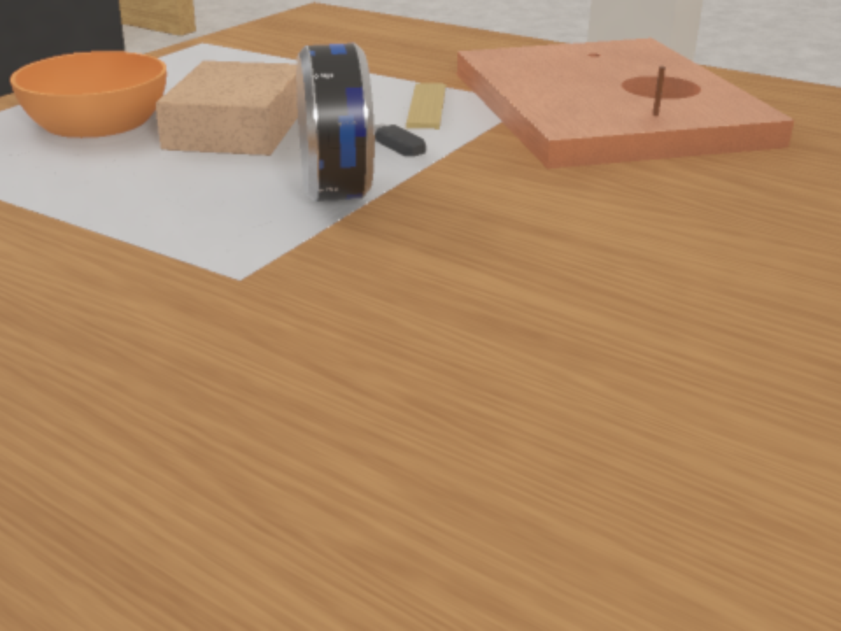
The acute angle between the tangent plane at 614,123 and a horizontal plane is 0°.
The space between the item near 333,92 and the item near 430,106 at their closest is 8.2 centimetres.
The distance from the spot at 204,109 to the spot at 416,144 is 13.4 centimetres.
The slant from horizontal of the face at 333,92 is 49°.
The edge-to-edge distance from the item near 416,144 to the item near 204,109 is 5.5 centimetres.
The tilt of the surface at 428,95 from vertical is 90°.
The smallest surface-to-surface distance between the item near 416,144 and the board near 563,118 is 6.5 centimetres.
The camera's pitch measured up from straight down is 60°.
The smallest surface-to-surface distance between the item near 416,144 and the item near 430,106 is 1.8 centimetres.
